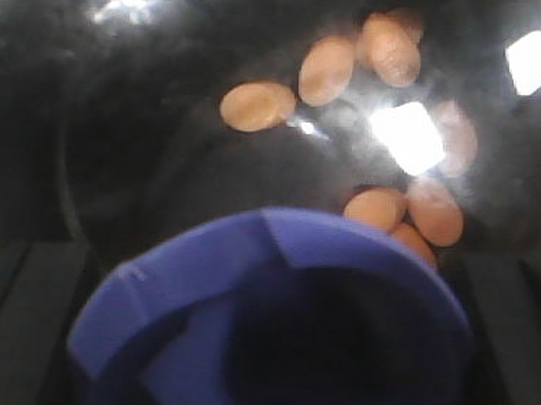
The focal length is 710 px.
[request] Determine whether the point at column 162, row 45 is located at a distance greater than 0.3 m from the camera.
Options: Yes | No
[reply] No
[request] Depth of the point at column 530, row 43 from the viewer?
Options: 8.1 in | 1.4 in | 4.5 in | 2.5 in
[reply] 8.1 in
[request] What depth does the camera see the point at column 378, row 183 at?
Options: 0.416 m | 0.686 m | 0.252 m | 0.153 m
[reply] 0.252 m
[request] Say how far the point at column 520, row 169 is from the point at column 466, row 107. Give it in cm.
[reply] 2.6 cm
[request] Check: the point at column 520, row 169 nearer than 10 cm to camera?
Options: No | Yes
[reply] No
